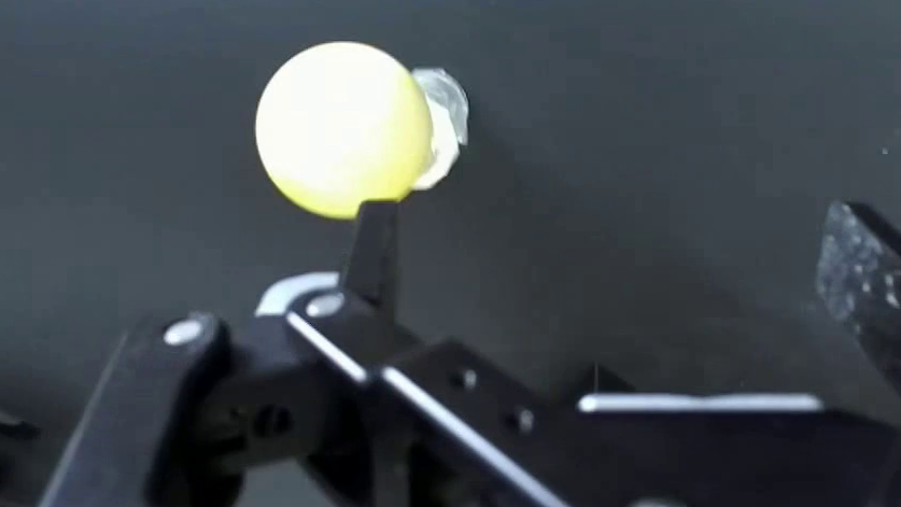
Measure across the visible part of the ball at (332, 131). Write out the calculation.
Actual size ≈ 7.3 cm
Edge pixels: (260, 159), (424, 97)
Apparent size = √((424 − 260)² + (159 − 97)²) = 175 px
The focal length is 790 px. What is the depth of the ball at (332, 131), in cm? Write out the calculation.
Depth = focal length × actual size ÷ apparent size = 790 × 7.3 ÷ 175 = 33.0 cm
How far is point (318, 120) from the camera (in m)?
0.317
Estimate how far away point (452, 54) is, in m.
0.470
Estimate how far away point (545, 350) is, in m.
0.526
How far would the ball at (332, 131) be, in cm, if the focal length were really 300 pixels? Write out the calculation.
Depth = focal length × actual size ÷ apparent size = 300 × 7.3 ÷ 175 = 12.5 cm
